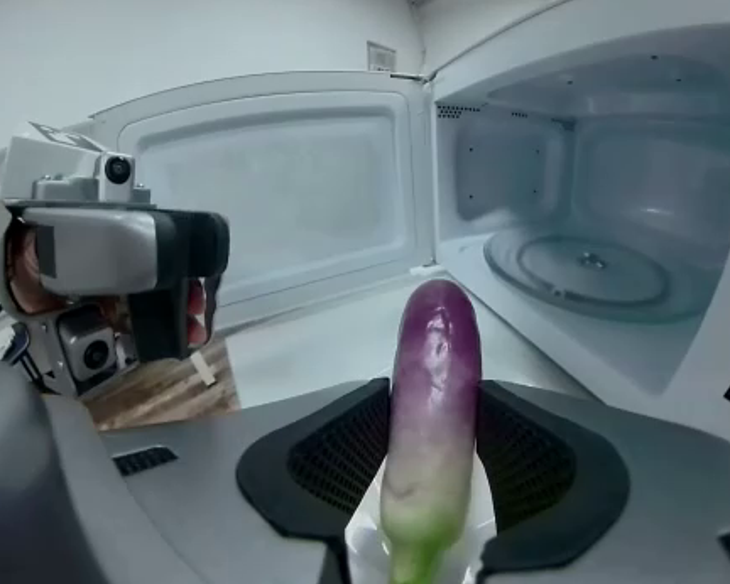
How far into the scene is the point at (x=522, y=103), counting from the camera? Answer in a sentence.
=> Looking through the camera, the point at (x=522, y=103) is about 8.6 in away.
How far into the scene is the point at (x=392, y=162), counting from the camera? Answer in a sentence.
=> Looking through the camera, the point at (x=392, y=162) is about 10.6 in away.
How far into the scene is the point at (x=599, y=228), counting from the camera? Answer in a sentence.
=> Looking through the camera, the point at (x=599, y=228) is about 11.0 in away.
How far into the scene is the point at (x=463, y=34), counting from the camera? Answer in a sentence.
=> Looking through the camera, the point at (x=463, y=34) is about 72.4 in away.
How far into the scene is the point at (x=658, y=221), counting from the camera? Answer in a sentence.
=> Looking through the camera, the point at (x=658, y=221) is about 7.5 in away.
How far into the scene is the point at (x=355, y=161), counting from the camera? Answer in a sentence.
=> Looking through the camera, the point at (x=355, y=161) is about 10.3 in away.
